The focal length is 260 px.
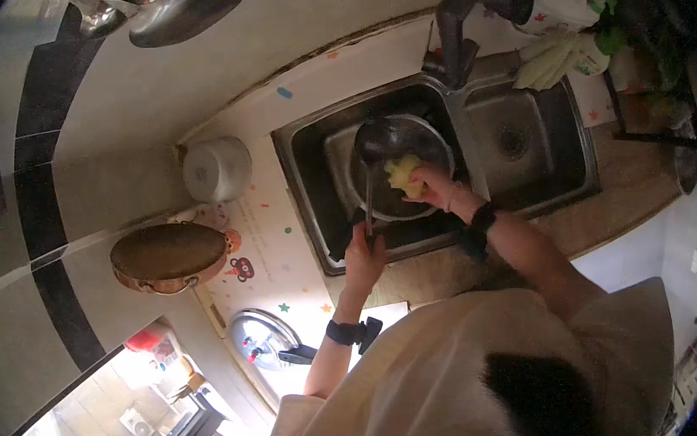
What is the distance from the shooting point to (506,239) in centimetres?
36.8

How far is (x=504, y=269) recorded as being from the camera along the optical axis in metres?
0.373

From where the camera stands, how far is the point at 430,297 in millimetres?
547

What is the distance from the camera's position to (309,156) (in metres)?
0.744

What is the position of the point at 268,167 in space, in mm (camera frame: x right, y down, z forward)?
(-180, -116, 572)

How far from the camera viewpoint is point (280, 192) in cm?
58.4

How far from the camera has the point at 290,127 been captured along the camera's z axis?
0.552 m

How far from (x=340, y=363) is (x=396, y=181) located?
0.371 meters

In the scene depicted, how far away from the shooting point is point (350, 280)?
435 mm

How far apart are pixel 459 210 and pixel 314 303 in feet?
1.337

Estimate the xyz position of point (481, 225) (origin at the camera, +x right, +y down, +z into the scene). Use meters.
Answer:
(0.222, 0.012, 0.401)

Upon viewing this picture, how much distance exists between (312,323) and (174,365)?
1.408 feet

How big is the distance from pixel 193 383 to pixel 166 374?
0.311 feet

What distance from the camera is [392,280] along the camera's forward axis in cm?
58.2

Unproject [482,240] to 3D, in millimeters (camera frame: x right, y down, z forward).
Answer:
(231, 38, 408)

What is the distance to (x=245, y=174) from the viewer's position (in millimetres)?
588
